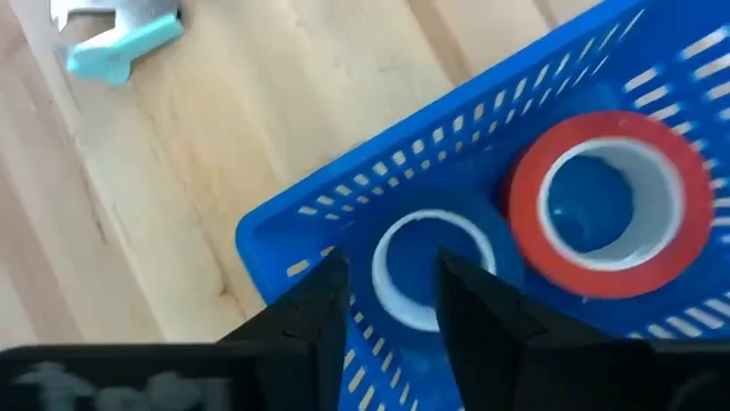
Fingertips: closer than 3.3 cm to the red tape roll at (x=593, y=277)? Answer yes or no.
no
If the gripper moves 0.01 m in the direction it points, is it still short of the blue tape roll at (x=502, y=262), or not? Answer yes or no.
yes
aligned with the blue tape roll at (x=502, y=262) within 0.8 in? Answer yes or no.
no
